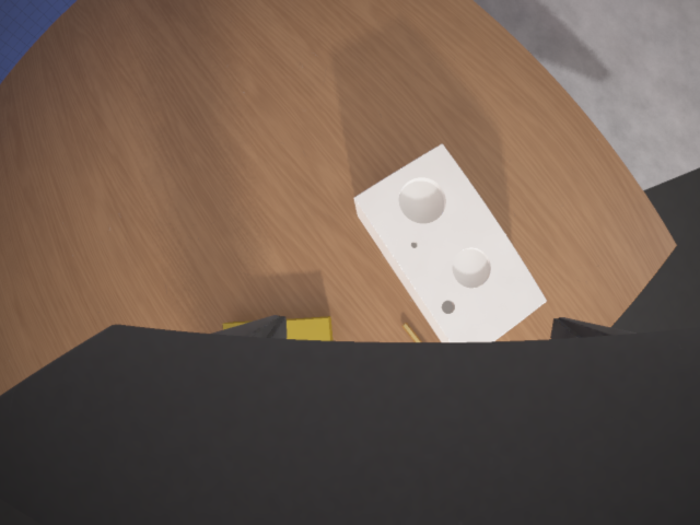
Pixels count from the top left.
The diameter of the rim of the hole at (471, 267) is 0.030 meters.
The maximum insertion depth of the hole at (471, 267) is 0.004 meters.
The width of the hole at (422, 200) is 0.036 meters.
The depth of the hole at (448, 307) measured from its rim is 0.009 meters.
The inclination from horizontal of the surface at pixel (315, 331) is 0 degrees.
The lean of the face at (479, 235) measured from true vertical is 90 degrees.
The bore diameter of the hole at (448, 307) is 0.010 meters.
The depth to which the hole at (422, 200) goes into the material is 0.008 meters.
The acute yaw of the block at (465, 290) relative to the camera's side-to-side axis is 57 degrees.
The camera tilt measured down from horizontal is 84 degrees.
